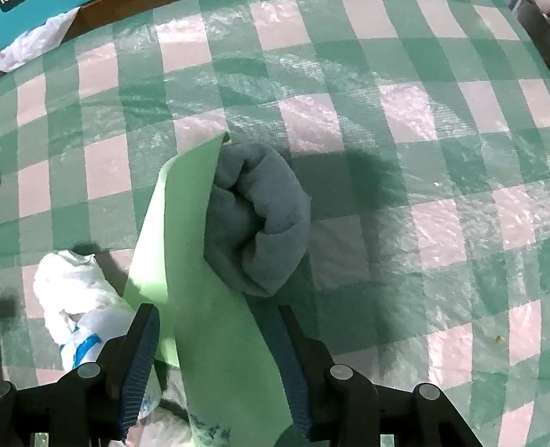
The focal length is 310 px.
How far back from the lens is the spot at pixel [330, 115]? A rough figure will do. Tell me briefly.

About 161 millimetres.

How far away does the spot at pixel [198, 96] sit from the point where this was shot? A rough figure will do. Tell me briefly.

About 161 millimetres.

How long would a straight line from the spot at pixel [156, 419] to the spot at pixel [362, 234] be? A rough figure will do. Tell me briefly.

The distance is about 139 millimetres.

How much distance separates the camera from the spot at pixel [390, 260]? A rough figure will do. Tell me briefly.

It's roughly 152 millimetres from the lens.

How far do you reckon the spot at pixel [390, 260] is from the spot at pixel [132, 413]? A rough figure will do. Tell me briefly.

It's about 134 millimetres.

